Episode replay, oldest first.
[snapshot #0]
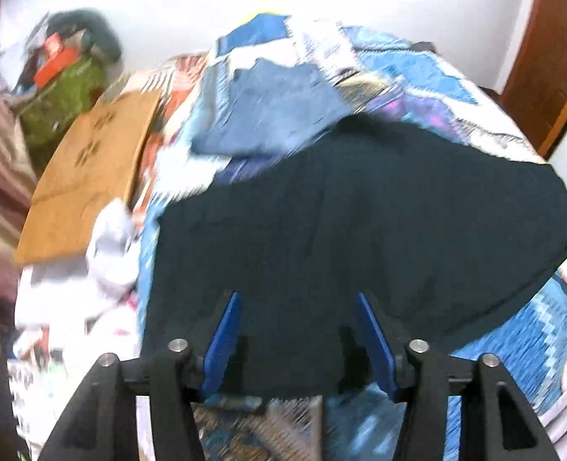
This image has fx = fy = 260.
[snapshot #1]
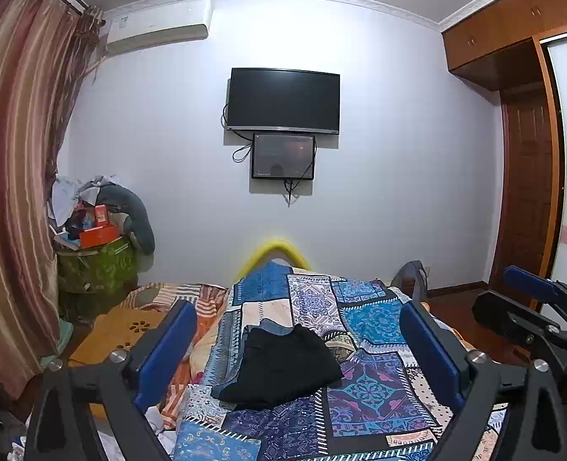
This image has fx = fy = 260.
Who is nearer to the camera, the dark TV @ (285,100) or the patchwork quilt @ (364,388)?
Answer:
The patchwork quilt is in front.
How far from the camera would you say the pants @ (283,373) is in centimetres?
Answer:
Maybe 49 cm.
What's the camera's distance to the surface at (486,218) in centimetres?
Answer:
Close to 189 cm.
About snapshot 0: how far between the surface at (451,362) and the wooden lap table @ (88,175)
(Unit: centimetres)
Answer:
Approximately 59 cm.
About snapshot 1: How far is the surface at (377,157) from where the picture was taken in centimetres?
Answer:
That's 168 cm.
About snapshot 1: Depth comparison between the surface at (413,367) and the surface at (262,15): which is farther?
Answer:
Looks like the surface at (262,15).
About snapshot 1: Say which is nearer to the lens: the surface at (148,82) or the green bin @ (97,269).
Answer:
The green bin @ (97,269), I think.
